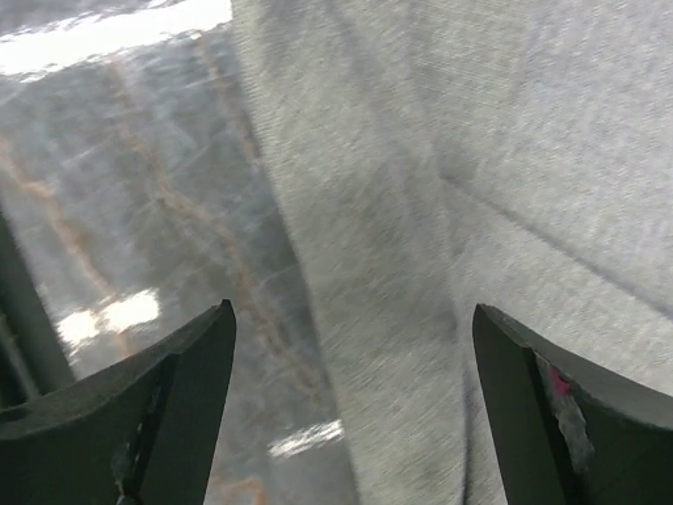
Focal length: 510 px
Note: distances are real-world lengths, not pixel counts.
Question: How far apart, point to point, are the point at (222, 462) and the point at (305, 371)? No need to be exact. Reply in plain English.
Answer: The distance of the point at (222, 462) from the point at (305, 371) is about 0.04m.

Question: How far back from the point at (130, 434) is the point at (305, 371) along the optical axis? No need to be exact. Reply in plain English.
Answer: From the viewpoint, the point at (305, 371) is farther than the point at (130, 434) by approximately 0.10m.

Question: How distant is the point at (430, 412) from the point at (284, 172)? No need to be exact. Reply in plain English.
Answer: In the real scene, the point at (284, 172) and the point at (430, 412) are separated by 0.09m, point to point.

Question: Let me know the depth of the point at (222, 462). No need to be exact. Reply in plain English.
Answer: The point at (222, 462) appears at a camera distance of 0.18m.

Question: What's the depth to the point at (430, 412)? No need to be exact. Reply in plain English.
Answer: The camera sees the point at (430, 412) at a depth of 0.17m.

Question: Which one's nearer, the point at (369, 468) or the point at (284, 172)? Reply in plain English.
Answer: Comparing the point at (369, 468) and the point at (284, 172), the smaller distance from the camera belongs to the point at (284, 172).

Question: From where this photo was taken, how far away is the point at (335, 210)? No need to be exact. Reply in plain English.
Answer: The point at (335, 210) appears at a camera distance of 0.16m.

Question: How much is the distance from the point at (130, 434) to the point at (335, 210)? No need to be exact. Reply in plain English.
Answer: distance from the point at (130, 434) to the point at (335, 210) is roughly 0.09m

